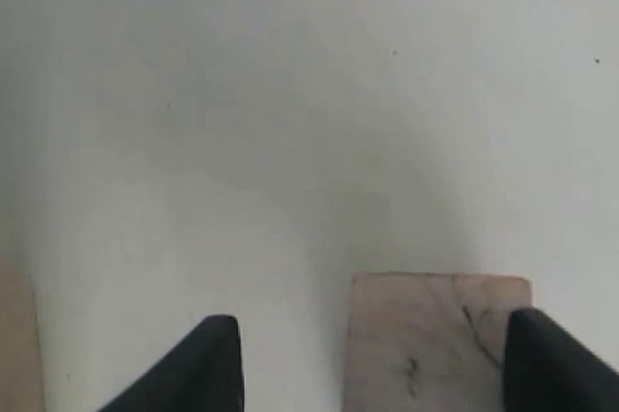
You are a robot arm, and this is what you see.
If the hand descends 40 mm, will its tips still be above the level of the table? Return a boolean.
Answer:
True
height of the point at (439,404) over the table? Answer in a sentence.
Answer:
Its height is 41 mm.
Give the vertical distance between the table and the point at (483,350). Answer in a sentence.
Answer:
Its height is 41 mm.
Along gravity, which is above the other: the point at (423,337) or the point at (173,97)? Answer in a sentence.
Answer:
The point at (423,337) is higher.
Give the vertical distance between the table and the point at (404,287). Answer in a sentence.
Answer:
Its height is 40 mm.
